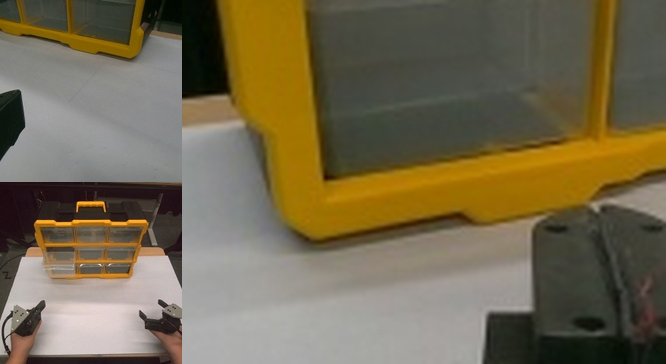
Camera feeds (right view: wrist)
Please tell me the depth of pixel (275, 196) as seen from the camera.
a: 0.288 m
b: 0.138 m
a
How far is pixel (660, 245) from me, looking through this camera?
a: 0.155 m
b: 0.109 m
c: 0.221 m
b
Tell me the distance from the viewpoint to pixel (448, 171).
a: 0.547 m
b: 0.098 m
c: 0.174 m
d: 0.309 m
d
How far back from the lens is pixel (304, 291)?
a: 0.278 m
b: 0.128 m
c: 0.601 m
a
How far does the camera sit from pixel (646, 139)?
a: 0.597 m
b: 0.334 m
b
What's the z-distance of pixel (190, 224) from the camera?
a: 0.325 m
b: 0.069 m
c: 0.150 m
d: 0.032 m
a
